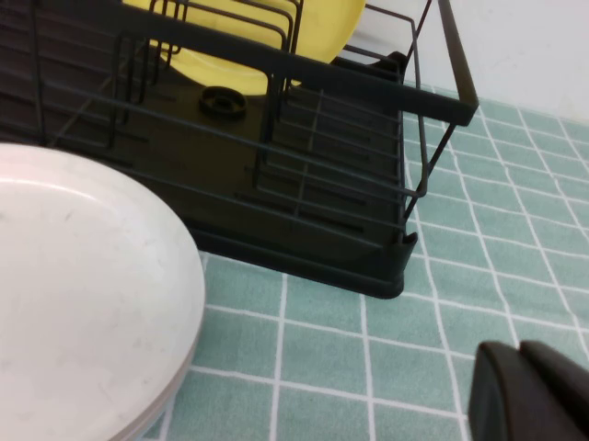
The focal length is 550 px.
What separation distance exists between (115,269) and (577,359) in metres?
0.271

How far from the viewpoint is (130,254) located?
282 mm

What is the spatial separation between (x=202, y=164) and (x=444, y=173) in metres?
0.197

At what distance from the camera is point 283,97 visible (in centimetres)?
46.4

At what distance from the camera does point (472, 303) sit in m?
0.346

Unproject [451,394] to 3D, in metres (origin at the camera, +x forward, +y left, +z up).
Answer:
(0.294, -0.086, -0.088)

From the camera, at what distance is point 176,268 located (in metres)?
0.269

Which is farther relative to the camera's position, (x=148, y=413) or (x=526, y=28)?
(x=526, y=28)

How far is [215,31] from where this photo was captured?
239 millimetres

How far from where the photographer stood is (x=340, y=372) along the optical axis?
287 mm

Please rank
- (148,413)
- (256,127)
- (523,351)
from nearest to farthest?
(523,351)
(148,413)
(256,127)

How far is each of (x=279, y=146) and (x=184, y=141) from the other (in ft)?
0.231

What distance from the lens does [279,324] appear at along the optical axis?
0.299 m

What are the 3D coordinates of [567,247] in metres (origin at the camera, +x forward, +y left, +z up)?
(0.414, -0.207, -0.015)

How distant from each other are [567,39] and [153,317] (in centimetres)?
47.1

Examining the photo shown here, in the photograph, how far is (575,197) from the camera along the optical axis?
0.467 meters

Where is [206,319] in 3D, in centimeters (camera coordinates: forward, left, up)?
(29.1, 4.2, -4.9)

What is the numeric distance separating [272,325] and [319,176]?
138 mm

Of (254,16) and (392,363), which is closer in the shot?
(392,363)

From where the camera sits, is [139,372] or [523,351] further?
[139,372]

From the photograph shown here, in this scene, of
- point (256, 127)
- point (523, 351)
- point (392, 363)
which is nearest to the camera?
point (523, 351)

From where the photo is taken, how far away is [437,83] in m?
0.561

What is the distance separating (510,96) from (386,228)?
28.6cm
